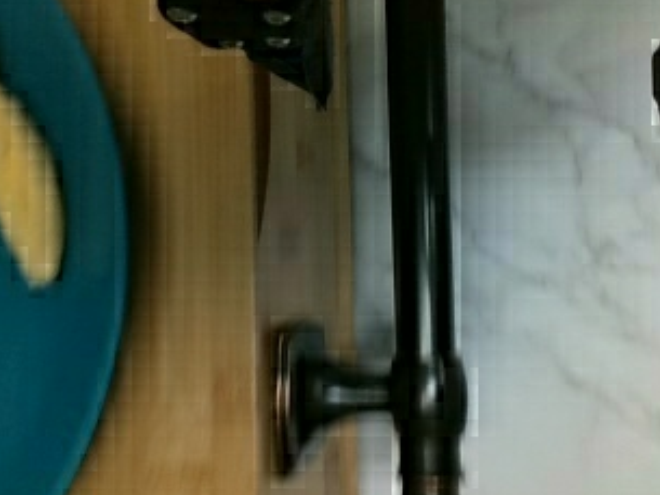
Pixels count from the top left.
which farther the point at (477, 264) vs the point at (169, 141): point at (477, 264)
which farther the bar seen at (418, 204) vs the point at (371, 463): point at (371, 463)
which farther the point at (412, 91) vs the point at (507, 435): point at (507, 435)
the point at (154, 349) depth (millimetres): 212
